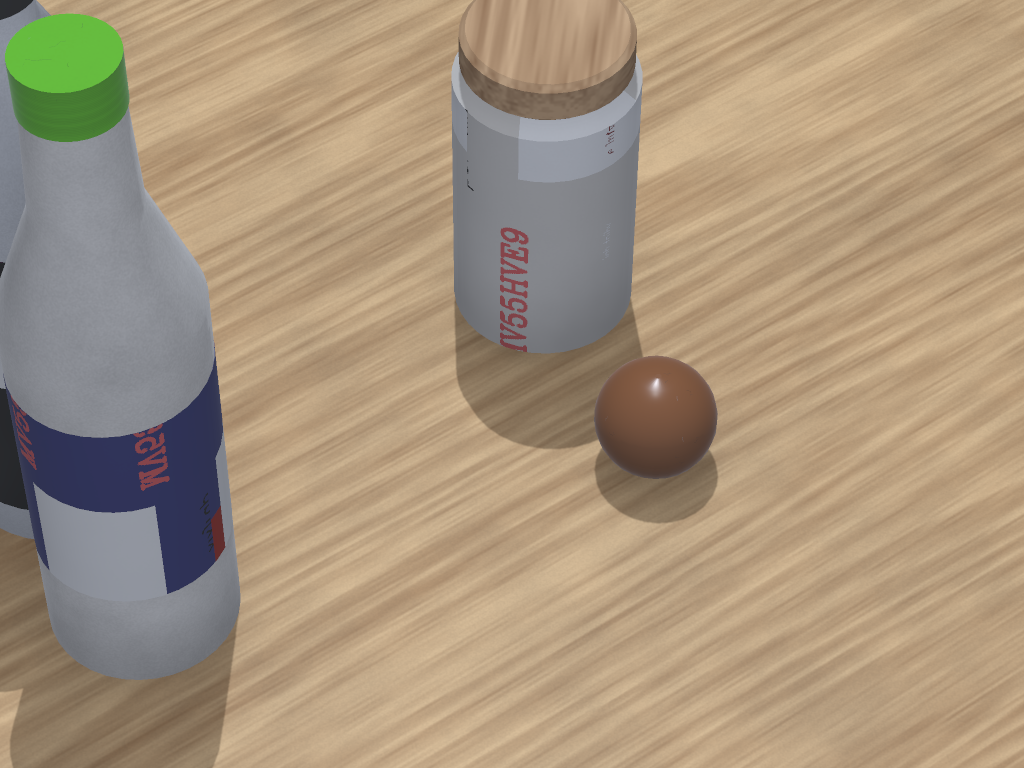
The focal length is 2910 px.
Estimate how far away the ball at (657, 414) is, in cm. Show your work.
Real span ≈ 3.9 cm
Endpoints: (612, 460), (699, 374)
Apparent span = √((699 - 612)² + (460 - 374)²) = 122 px
Depth = focal length × real span / apparent span = 2910 × 3.9 / 122 = 93.0 cm
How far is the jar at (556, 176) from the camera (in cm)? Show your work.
Real span ≈ 5.9 cm
Endpoints: (453, 176), (636, 176)
Apparent span = 636 - 453 = 183 px
Depth = focal length × real span / apparent span = 2910 × 5.9 / 183 = 93.8 cm
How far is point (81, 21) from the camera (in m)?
0.747
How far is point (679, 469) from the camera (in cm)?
93.0
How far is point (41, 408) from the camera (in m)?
0.804
